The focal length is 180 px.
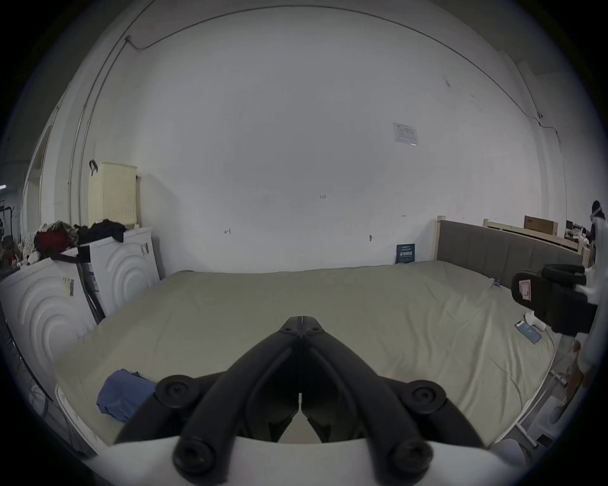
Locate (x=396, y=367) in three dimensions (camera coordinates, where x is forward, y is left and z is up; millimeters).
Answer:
(356, -242, -324)

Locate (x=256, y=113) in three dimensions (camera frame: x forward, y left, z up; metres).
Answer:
(0.995, 0.329, 0.896)

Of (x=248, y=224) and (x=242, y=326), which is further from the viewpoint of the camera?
(x=248, y=224)

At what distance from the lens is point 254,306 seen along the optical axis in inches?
27.69

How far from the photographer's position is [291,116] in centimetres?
101.4

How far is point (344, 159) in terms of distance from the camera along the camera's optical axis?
43.04 inches

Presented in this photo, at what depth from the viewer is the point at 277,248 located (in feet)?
3.874

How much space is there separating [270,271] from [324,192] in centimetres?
64.0

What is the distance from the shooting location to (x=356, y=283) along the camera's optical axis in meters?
0.893

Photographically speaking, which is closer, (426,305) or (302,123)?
(426,305)

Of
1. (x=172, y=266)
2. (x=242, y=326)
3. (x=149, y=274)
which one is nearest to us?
(x=242, y=326)

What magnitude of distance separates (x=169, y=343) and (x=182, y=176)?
1123mm

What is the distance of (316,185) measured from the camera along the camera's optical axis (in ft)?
3.673

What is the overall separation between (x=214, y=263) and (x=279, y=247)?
0.492 metres

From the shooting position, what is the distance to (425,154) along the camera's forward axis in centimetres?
109.8

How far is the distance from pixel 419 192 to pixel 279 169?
105.0cm

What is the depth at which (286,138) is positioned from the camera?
1046mm

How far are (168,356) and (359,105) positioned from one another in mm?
1693

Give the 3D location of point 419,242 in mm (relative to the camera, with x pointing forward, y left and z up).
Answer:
(1232, -911, 10)

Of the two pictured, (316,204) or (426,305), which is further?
(316,204)

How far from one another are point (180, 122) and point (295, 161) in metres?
0.994

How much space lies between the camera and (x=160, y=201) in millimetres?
1073

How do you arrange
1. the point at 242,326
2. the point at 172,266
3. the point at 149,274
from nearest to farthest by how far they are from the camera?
the point at 242,326 → the point at 149,274 → the point at 172,266
